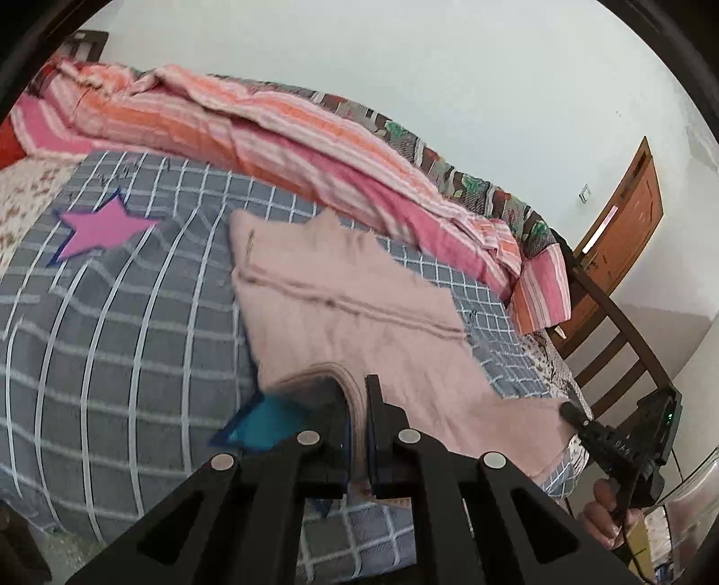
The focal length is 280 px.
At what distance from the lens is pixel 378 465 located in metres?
0.071

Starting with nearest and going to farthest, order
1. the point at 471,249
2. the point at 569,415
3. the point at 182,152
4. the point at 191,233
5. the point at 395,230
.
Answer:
the point at 569,415 < the point at 191,233 < the point at 182,152 < the point at 395,230 < the point at 471,249

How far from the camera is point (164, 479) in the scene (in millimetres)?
128

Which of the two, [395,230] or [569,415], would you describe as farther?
[395,230]

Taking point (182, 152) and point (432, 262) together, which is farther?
point (432, 262)

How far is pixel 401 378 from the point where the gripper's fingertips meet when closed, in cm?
17.0

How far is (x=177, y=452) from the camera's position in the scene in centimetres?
14.4

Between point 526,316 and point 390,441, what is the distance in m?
0.735

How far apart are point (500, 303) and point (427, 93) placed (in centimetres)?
65.0

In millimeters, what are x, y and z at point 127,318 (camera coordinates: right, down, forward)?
(-191, 5, 173)

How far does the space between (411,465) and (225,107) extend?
586mm

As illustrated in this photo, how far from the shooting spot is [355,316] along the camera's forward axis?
339mm

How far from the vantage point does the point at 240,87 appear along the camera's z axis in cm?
41.5

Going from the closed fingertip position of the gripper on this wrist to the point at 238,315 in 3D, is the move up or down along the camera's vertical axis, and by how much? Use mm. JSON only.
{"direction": "up", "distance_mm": 32}

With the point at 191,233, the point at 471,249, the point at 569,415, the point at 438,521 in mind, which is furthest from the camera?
the point at 471,249

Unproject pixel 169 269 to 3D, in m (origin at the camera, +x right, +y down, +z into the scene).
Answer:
(-0.193, -0.045, 0.238)

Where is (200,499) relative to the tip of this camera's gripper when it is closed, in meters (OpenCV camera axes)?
(-0.039, 0.013, -0.080)

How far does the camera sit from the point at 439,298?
1.598ft

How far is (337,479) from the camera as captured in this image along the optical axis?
6.5 centimetres

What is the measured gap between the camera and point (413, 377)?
298 mm

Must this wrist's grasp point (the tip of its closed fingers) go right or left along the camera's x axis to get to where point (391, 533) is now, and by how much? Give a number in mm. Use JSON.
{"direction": "right", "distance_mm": 33}

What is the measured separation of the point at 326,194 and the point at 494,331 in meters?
0.490

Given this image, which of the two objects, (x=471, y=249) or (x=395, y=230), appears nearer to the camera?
(x=395, y=230)

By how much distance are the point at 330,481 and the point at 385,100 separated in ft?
2.784

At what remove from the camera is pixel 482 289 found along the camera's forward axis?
2.159 ft

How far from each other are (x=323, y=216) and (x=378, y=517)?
1.476 ft

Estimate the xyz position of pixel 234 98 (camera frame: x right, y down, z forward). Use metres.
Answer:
(-0.242, -0.430, 0.391)
